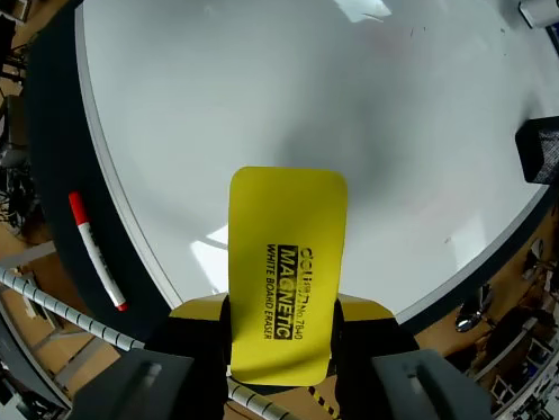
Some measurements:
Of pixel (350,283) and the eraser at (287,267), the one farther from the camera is pixel (350,283).
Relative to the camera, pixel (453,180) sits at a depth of 0.189 m.
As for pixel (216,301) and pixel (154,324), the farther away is pixel (154,324).
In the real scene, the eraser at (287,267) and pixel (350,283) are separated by 0.140 m, point to point.
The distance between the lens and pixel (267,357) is 0.090 m.
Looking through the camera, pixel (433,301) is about 0.212 m away.
